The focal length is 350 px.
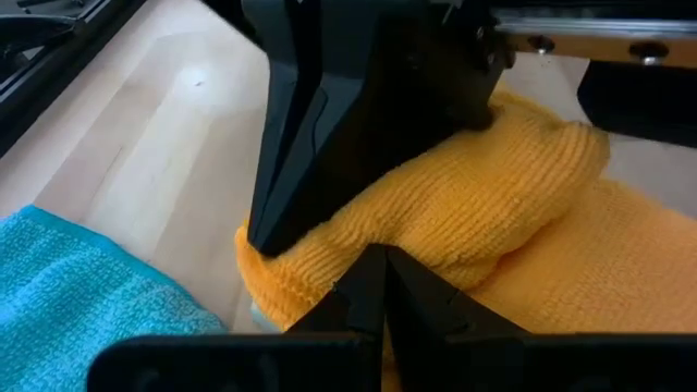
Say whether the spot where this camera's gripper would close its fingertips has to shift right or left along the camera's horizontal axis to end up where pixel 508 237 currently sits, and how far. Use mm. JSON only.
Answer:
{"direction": "right", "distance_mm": 32}

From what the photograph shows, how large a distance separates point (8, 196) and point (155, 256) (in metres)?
0.116

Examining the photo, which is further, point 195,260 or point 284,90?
point 195,260

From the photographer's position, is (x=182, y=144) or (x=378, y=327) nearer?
(x=378, y=327)

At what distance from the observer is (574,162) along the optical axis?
0.094 m

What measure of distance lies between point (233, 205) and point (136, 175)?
0.210 ft

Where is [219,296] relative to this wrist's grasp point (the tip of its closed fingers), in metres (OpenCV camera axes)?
(-0.057, 0.016, 0.015)

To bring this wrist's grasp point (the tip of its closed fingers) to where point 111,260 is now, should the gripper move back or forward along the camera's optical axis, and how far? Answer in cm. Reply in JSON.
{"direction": "forward", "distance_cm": 2.7}

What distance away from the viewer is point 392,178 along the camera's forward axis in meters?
0.106

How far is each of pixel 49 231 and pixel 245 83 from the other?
11.8 cm

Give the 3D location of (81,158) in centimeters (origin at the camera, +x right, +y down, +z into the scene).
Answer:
(-15.0, -2.3, 19.4)

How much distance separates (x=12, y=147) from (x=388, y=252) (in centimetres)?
25.3

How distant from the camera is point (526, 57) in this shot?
0.167 m

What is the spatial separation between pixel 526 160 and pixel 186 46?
0.245 metres

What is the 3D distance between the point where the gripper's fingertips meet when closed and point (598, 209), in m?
0.069

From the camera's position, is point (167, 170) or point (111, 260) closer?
point (111, 260)

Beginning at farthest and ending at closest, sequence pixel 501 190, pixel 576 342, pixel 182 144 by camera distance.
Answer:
pixel 182 144, pixel 501 190, pixel 576 342

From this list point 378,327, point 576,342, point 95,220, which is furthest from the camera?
point 95,220

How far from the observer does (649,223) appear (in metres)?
0.104

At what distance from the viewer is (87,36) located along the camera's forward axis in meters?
0.278

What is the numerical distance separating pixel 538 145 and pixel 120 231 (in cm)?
16.7

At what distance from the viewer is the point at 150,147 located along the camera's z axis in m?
0.186

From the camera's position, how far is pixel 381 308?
0.068 m

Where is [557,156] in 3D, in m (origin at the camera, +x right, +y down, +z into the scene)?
(0.056, -0.012, 0.095)

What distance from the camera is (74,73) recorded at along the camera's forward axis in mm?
257

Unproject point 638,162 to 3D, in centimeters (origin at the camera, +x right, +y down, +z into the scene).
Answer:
(10.0, -1.3, 12.2)

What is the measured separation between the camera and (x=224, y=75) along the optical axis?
214 millimetres
